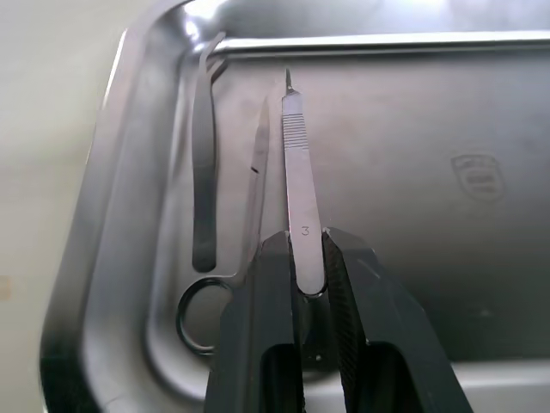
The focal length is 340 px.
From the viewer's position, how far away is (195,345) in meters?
0.102

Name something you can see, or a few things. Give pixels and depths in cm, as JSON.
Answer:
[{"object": "scalpel handle", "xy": [297, 185], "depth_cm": 10.8}, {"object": "dark curved forceps", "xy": [203, 173], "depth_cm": 13.4}]

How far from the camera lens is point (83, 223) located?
0.341 ft

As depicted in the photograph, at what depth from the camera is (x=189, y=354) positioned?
101 millimetres

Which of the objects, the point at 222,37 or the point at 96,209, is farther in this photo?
the point at 222,37

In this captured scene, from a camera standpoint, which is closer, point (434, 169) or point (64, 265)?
point (64, 265)

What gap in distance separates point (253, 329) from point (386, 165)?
0.319 ft

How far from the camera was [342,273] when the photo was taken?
0.075 meters

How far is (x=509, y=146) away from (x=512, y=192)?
0.024 m

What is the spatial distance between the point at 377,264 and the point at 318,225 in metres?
0.028

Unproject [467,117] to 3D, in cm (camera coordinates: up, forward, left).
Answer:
(3.9, 15.0, -8.5)

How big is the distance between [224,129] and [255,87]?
1.15 inches

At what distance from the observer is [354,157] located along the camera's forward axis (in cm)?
13.9

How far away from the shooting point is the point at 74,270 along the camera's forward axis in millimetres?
96

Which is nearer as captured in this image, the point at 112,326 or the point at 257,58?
the point at 112,326

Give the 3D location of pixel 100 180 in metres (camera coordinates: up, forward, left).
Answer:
(0.009, 0.111, 0.057)

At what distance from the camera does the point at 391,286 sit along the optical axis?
69mm

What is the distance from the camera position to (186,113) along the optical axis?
15.0cm
